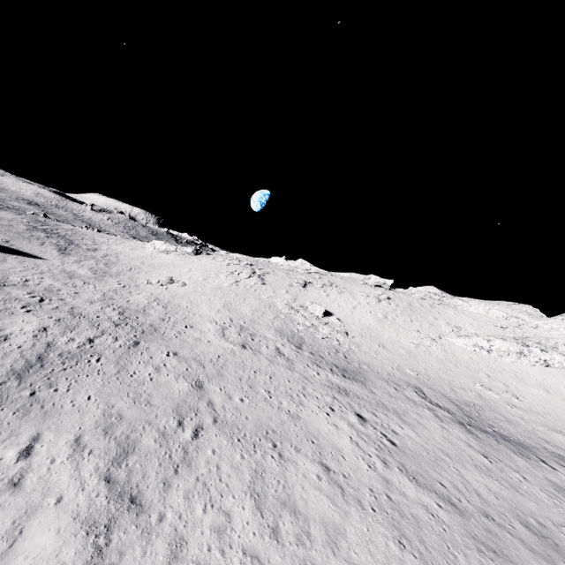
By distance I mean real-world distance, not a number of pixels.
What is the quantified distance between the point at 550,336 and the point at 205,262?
55.8m

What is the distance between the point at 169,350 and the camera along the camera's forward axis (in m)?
20.6

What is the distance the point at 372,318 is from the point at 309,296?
9.63 m

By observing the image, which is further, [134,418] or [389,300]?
[389,300]

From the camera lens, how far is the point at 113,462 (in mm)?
10781

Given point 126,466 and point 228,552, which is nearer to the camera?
point 228,552

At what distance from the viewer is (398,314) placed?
139 ft

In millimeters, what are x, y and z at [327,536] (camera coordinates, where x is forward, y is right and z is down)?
(9758, 1570, 8767)

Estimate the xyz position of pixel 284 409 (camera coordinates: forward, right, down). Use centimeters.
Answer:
(1667, 13, 748)

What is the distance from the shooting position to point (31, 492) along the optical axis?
357 inches

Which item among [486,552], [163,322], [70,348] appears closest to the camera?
[486,552]

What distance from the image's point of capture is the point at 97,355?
17469mm

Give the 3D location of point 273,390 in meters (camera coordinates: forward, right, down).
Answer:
(18.47, -0.61, 7.07)

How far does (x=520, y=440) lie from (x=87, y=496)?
26.4 m

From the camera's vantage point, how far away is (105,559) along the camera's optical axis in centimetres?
788

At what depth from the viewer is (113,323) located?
22797 mm

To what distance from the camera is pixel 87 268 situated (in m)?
38.2

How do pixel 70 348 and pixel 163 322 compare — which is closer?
pixel 70 348

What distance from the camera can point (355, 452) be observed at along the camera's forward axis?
46.8 ft

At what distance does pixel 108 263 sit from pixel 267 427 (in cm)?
3941

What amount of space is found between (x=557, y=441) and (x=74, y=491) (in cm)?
3065

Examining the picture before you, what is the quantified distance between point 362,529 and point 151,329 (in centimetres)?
1982

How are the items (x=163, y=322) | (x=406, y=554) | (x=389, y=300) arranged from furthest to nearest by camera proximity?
1. (x=389, y=300)
2. (x=163, y=322)
3. (x=406, y=554)
